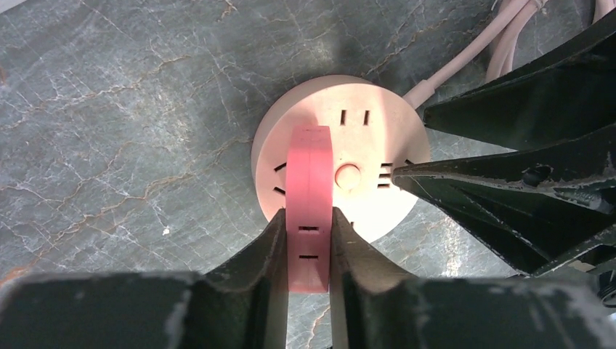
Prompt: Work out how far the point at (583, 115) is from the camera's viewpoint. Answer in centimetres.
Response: 14.0 centimetres

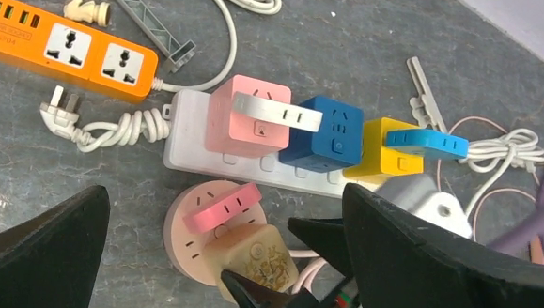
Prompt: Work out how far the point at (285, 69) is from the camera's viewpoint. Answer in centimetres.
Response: 48.9 centimetres

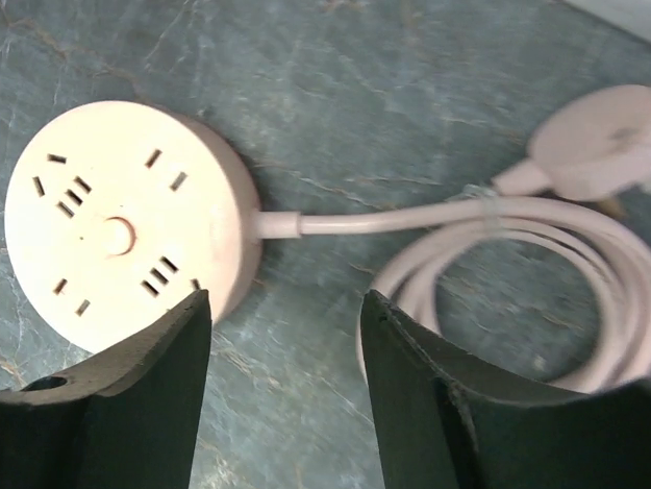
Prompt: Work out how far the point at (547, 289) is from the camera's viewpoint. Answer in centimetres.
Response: 17.9 centimetres

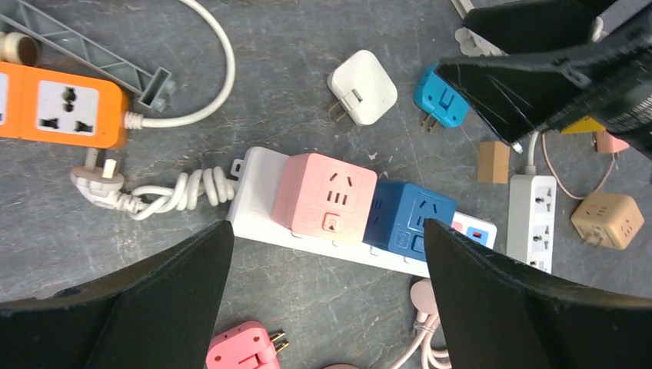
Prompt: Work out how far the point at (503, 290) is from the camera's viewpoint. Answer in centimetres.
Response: 8.1 centimetres

